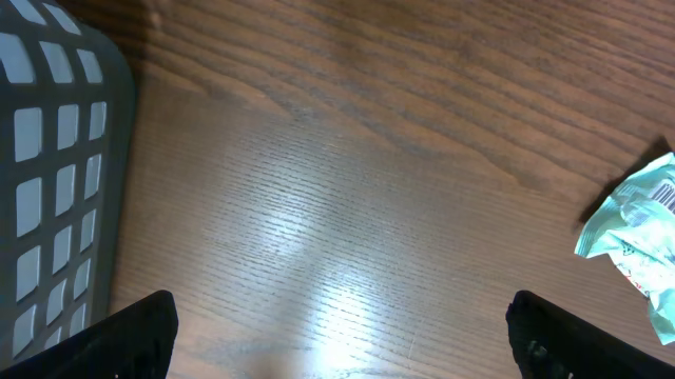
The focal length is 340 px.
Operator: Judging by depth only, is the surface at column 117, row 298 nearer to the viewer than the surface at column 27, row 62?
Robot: No.
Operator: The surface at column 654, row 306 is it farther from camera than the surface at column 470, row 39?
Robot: Yes.
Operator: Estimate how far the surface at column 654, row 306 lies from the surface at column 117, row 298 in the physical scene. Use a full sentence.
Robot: A straight line from the surface at column 117, row 298 to the surface at column 654, row 306 would be 43.1 cm long.
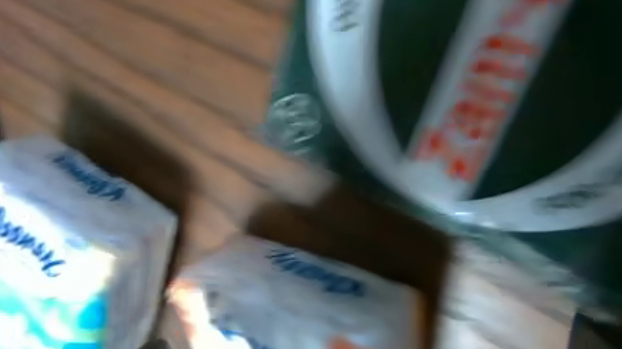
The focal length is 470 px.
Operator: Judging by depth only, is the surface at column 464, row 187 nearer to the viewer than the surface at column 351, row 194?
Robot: Yes.
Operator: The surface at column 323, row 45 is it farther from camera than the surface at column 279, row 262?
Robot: No.
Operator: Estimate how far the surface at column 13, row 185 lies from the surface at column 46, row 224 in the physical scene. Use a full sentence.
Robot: A straight line from the surface at column 46, row 224 to the surface at column 13, row 185 would be 1.5 cm long.
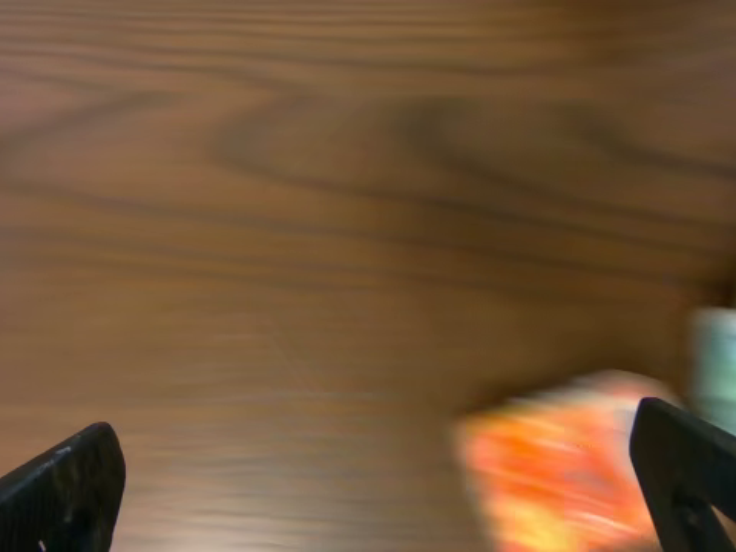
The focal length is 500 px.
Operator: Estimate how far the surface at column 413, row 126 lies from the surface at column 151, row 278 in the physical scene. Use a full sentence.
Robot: A straight line from the surface at column 151, row 278 to the surface at column 413, row 126 would be 15.1 cm long.
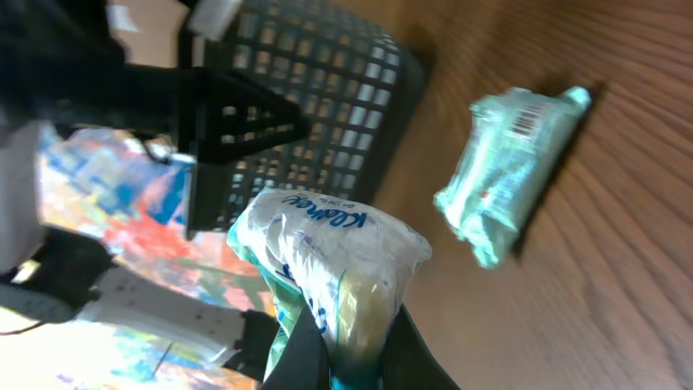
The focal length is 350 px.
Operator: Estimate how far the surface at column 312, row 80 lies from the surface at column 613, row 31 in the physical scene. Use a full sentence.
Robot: A straight line from the surface at column 613, row 31 to the surface at column 312, row 80 would be 31.5 cm long.
